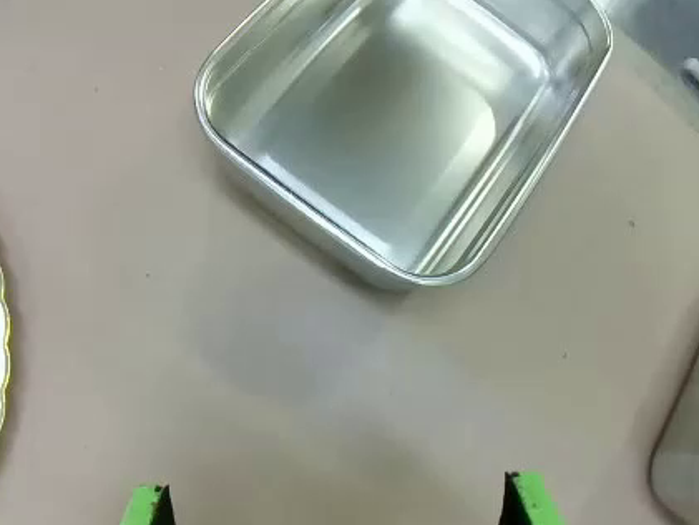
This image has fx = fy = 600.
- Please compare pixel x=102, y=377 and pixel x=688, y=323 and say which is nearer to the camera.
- Pixel x=102, y=377
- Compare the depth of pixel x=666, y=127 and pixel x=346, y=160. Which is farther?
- Pixel x=666, y=127
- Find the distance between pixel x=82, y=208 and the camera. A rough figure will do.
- 10 inches
